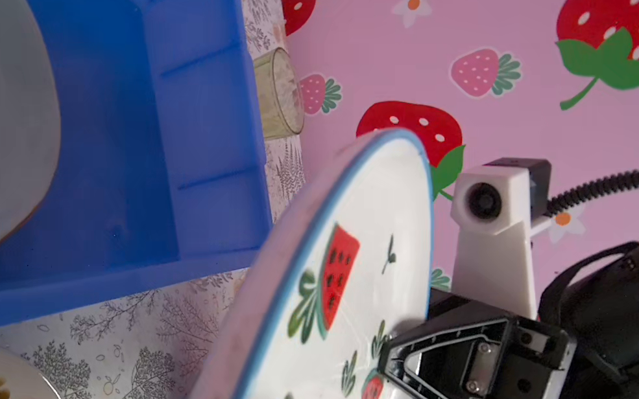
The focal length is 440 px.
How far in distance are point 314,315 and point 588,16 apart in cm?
75.0

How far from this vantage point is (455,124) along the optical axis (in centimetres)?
77.7

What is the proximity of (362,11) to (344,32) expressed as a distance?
1.62 inches

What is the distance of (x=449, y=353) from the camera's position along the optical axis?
0.827 ft

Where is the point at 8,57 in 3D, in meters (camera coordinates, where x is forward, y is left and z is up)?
(0.248, 0.182, 0.077)

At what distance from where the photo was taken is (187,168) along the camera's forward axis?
389mm

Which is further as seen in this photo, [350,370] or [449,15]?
[449,15]

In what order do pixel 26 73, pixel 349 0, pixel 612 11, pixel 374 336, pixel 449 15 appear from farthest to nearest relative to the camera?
pixel 349 0 > pixel 449 15 > pixel 612 11 > pixel 26 73 > pixel 374 336

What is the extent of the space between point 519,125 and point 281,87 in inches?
17.05

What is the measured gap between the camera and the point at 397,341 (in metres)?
0.22

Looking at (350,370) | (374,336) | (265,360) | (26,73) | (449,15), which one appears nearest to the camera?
(265,360)

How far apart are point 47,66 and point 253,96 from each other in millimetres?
160

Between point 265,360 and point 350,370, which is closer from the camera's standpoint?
point 265,360

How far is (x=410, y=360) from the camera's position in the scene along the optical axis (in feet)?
0.77

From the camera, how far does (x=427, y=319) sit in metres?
0.26

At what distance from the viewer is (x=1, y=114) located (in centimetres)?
23.8

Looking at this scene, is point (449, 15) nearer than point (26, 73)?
No

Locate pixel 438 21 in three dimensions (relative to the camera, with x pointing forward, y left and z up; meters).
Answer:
(0.796, -0.179, 0.255)

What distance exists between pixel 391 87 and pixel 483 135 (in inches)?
6.64

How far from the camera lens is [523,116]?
746mm

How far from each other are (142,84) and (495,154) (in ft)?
1.85

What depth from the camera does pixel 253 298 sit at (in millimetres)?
76

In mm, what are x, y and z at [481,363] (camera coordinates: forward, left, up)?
(247, -89, -87)
